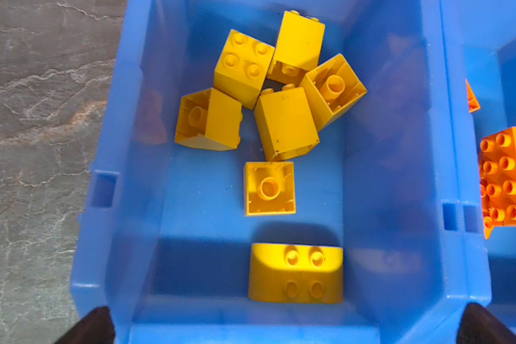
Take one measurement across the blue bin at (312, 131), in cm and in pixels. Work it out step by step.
Actual size ≈ 15.0 cm
Edges: (111, 90), (454, 160)
Size in pixels = sqrt((454 - 111)^2 + (160 - 90)^2) = 350 px
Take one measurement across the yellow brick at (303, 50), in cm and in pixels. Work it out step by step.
Actual size ≈ 3.1 cm
Edges: (276, 43), (319, 55)
Size in pixels = sqrt((319 - 276)^2 + (55 - 43)^2) = 45 px
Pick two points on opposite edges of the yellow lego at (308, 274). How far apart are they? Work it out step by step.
Actual size ≈ 6.0 cm
Edges: (249, 272), (343, 276)
Size in pixels = sqrt((343 - 249)^2 + (276 - 272)^2) = 94 px
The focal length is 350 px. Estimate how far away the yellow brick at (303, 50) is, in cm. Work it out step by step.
Distance from the camera = focal length * actual size / size in pixels = 350 * 3.1 / 45 = 24.1 cm
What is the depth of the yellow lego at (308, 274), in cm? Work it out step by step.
Distance from the camera = focal length * actual size / size in pixels = 350 * 6.0 / 94 = 22.3 cm
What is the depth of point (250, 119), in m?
0.26
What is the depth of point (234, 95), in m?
0.24
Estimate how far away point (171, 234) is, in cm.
22.9
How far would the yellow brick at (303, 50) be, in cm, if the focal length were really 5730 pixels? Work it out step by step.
Distance from the camera = focal length * actual size / size in pixels = 5730 * 3.1 / 45 = 394.7 cm
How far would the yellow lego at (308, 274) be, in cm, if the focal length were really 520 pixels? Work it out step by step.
Distance from the camera = focal length * actual size / size in pixels = 520 * 6.0 / 94 = 33.2 cm
